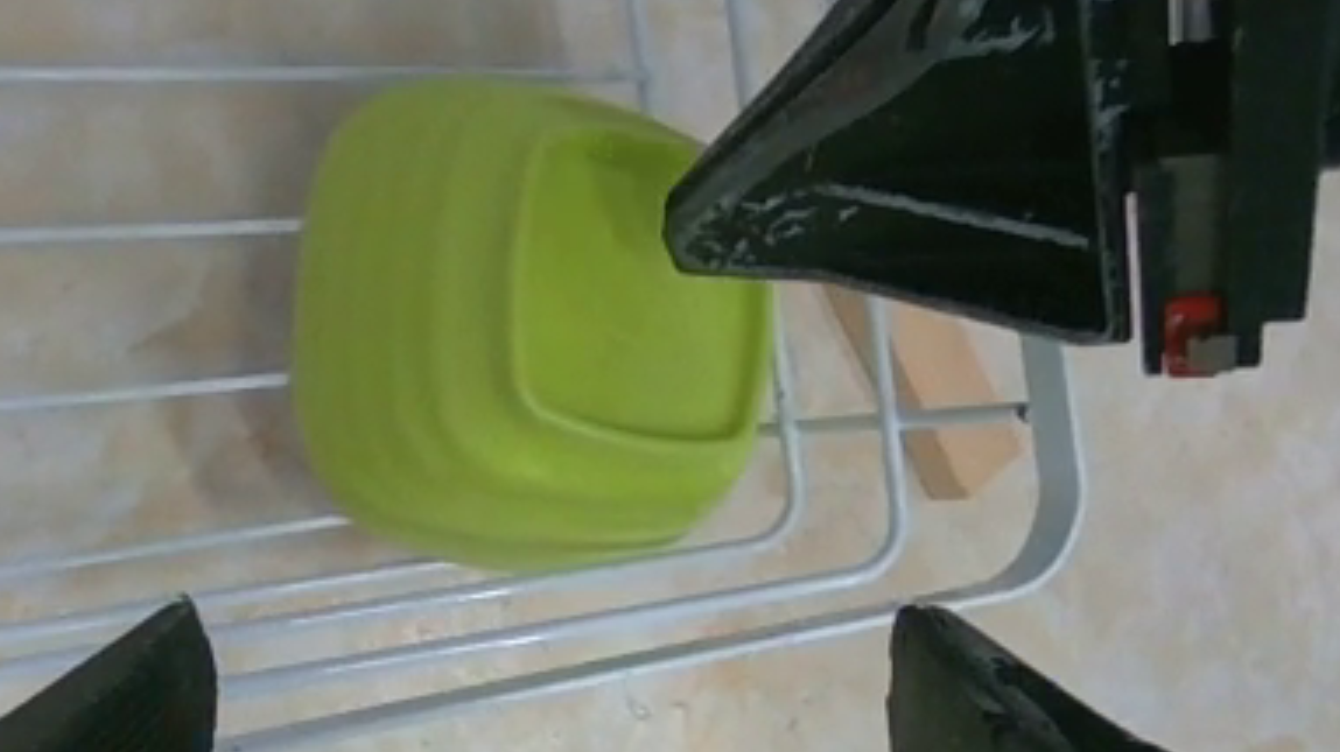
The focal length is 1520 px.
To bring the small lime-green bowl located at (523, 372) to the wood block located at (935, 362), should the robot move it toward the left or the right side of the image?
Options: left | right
right
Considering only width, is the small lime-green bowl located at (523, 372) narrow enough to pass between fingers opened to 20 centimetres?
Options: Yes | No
Yes
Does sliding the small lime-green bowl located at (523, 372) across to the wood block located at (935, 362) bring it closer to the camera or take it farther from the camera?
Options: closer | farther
farther
